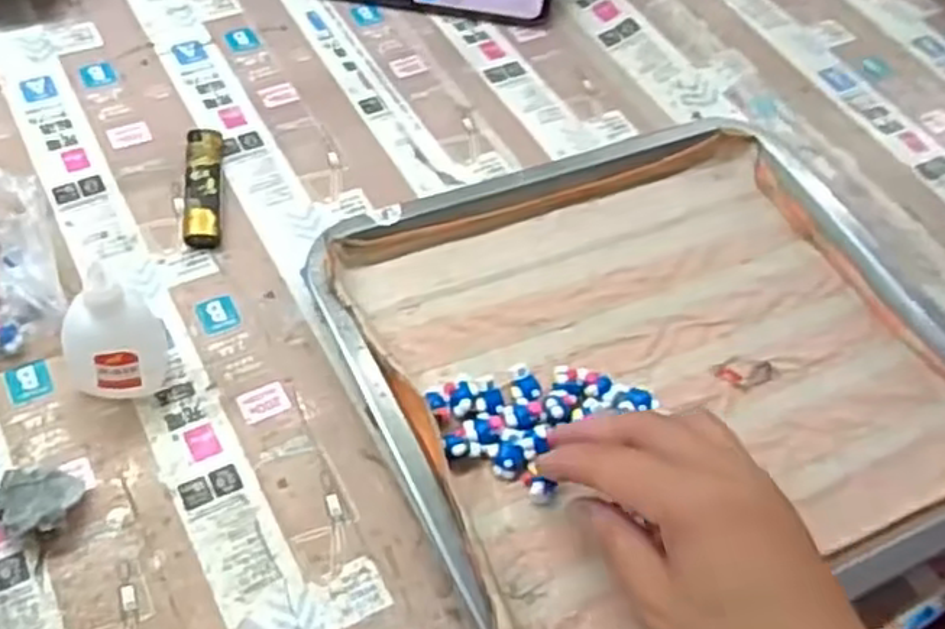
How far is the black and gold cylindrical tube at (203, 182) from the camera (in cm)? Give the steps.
Edge pixels: (204, 129), (201, 251)
Physical size ~ 6.8 cm
Size in the image = sqrt((204 - 201)**2 + (251 - 129)**2) = 122 px
Focal length ~ 870 px
Depth = focal length * physical size / size in the image = 870 * 6.8 / 122 = 48.5 cm
